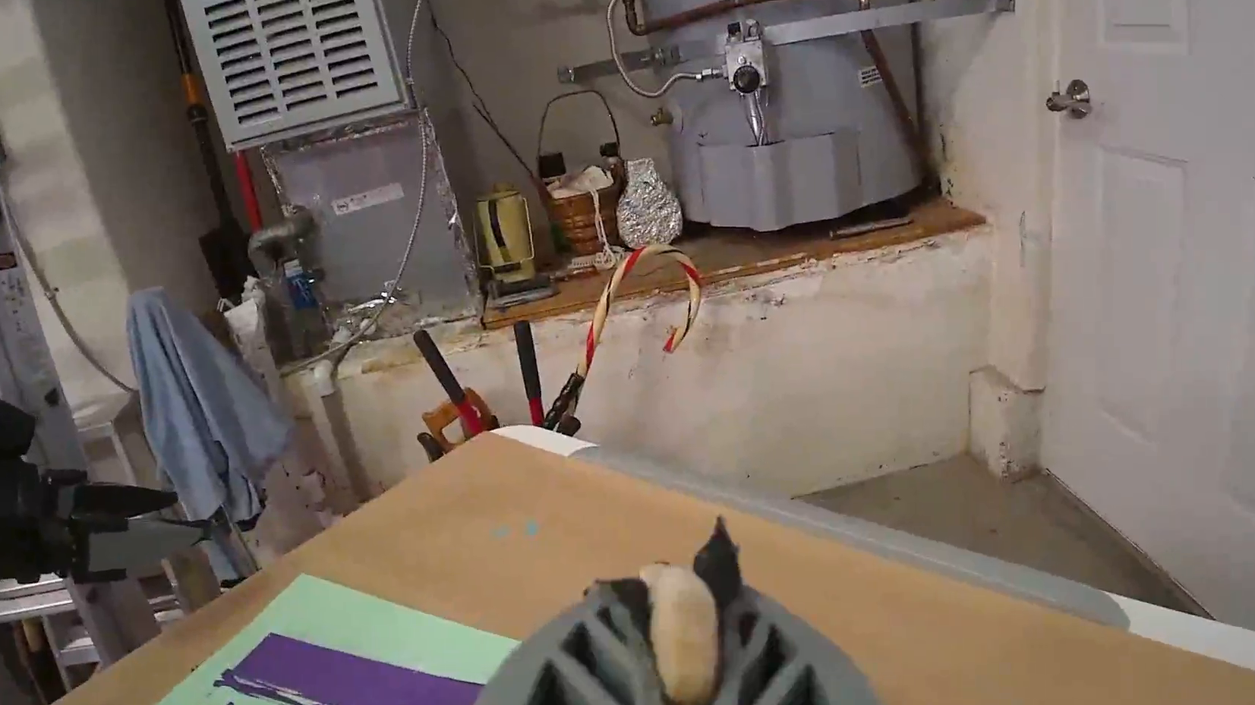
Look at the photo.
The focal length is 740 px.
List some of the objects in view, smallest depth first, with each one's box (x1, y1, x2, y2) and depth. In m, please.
1. blue cloth: [127, 288, 294, 526], 1.157 m
2. wicker basket: [550, 162, 625, 257], 1.752 m

